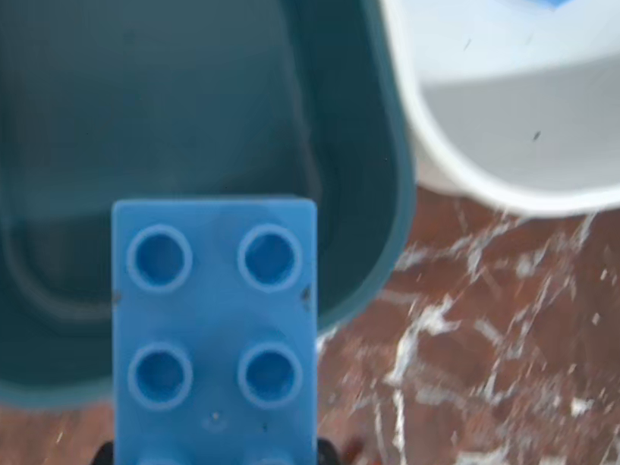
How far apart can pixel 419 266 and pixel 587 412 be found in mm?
93

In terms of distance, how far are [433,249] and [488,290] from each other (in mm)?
29

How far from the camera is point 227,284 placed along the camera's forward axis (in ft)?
0.255

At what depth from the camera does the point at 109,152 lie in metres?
0.205

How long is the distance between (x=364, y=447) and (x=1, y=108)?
0.205 meters

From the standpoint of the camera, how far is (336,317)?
0.529 feet

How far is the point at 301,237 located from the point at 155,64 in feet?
0.525

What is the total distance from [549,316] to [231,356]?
0.208 metres

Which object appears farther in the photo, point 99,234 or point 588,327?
point 588,327

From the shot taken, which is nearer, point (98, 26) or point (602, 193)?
point (602, 193)

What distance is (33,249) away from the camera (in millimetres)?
197

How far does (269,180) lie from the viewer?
0.719ft

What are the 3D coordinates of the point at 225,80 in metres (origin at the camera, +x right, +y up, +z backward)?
(-0.038, 0.063, -0.216)

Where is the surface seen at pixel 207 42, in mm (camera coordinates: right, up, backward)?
(-46, 78, -214)

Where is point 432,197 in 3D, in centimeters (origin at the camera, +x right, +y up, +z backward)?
(5.1, 1.6, -24.0)

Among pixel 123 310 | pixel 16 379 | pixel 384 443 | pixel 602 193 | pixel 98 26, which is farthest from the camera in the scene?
pixel 384 443

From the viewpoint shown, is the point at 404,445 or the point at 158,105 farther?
the point at 404,445

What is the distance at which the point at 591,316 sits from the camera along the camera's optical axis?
256mm

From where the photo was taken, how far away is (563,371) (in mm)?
253

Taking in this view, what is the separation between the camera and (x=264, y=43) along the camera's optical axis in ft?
0.718

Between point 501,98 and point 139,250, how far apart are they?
210 millimetres

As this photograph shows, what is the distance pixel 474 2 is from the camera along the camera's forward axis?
242 mm

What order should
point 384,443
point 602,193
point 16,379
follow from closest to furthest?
point 16,379
point 602,193
point 384,443
